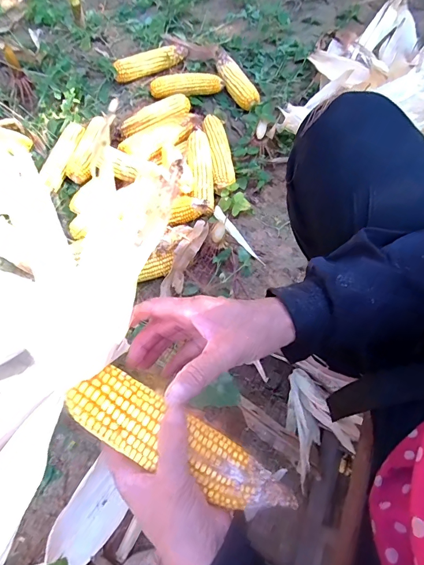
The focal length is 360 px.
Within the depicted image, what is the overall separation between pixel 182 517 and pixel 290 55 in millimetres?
1114

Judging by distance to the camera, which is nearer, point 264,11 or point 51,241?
point 51,241

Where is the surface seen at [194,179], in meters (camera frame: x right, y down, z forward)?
(-0.036, -0.210, 0.738)

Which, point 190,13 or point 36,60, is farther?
point 190,13

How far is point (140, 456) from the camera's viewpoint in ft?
0.915

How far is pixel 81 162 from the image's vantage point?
0.776m

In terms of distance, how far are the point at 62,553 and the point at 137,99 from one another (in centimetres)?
93.0

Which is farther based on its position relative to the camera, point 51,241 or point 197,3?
point 197,3

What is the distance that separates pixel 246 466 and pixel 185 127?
0.720 metres

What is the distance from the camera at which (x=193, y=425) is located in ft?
0.963

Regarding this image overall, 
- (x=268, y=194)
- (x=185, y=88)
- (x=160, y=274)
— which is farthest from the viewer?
(x=185, y=88)

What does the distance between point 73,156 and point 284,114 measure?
47.7 cm

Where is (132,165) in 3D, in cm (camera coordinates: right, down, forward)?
(-16.1, -23.7, 73.0)

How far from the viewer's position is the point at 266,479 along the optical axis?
28.8 cm

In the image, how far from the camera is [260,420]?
569 mm

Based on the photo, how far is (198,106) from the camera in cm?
91.0

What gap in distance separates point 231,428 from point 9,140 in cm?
76.7

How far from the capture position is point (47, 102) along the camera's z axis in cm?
87.7

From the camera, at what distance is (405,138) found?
382mm

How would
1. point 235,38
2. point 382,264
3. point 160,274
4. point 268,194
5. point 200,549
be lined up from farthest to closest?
point 235,38, point 268,194, point 160,274, point 382,264, point 200,549

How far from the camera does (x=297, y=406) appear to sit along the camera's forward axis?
23.48 inches

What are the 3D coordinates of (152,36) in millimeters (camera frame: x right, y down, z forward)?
(-167, -692, 1016)

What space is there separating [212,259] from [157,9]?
0.875 metres
